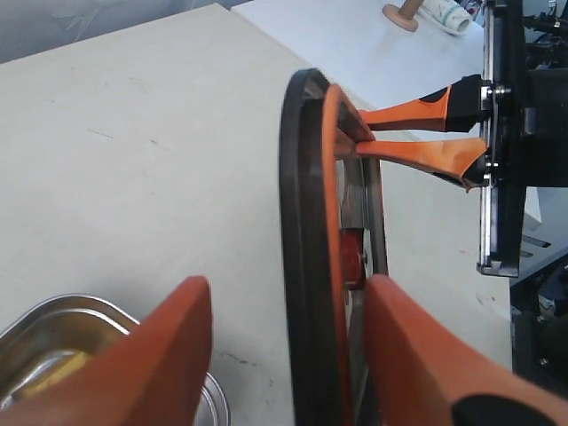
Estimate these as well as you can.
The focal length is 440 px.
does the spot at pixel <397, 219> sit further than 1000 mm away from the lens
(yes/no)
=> No.
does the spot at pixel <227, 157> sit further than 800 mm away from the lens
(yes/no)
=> No.
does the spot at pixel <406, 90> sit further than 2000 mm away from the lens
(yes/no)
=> No.
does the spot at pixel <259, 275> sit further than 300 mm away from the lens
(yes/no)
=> Yes.
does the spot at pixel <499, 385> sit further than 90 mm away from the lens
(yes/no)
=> No.
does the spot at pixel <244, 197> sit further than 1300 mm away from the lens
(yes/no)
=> No.
